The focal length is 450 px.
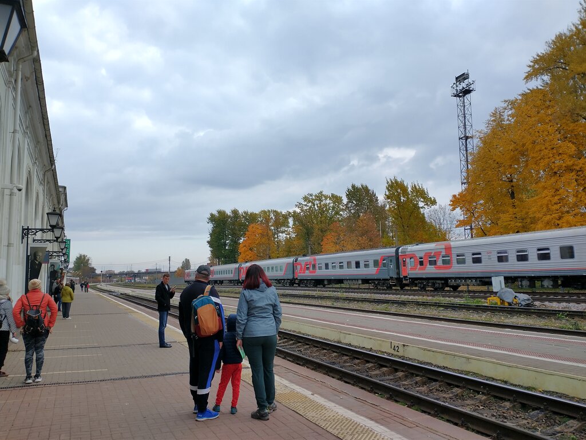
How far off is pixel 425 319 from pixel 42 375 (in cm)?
1151

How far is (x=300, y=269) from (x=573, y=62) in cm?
2588

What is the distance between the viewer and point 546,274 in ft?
68.2

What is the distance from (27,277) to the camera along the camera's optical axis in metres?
13.1

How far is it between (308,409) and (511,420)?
2.51m

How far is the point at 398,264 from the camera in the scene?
29625mm

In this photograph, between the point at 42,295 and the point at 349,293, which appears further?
the point at 349,293

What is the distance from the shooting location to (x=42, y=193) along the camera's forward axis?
944 inches

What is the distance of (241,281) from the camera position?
52.7 metres

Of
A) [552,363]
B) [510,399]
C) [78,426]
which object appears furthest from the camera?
[552,363]

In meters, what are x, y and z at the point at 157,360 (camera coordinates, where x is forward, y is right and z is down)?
(8.77, -2.62, 2.72)

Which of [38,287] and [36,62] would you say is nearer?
[38,287]

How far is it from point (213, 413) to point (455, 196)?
1132 inches

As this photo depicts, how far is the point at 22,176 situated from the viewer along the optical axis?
1520cm

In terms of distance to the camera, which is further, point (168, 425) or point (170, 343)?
point (170, 343)

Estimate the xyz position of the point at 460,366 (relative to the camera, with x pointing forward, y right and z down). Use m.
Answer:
(7.88, 2.91, 2.55)

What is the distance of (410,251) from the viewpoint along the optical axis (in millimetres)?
28297

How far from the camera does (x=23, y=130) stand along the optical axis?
14.8m

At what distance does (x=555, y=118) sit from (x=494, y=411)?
2321 cm

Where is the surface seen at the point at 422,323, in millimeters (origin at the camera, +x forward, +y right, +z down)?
(14156, 4039, 3251)

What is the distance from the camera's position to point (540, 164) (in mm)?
24344

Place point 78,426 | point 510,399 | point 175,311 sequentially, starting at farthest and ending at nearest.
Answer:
point 175,311 > point 510,399 > point 78,426

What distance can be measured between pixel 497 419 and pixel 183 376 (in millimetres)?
4706
